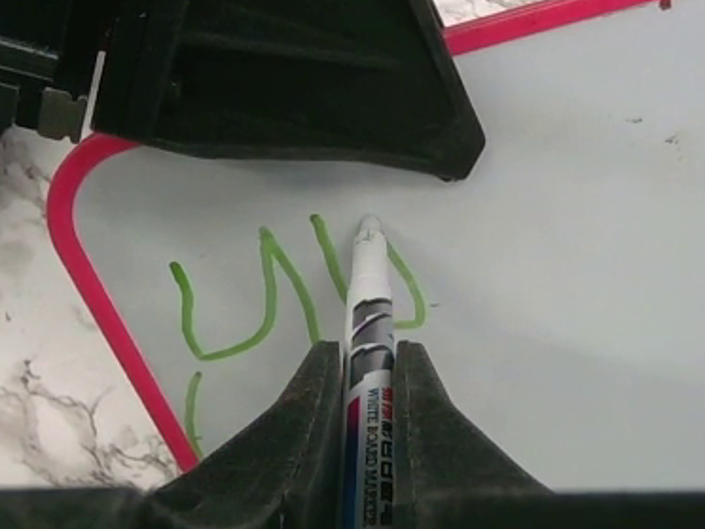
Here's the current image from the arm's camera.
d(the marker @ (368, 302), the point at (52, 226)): 82 millimeters.
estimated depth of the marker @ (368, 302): 153 millimeters.
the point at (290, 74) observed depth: 150 millimeters.
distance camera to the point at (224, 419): 214 millimeters.
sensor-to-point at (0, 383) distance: 432 millimeters.
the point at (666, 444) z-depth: 228 millimeters.
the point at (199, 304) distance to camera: 194 millimeters.
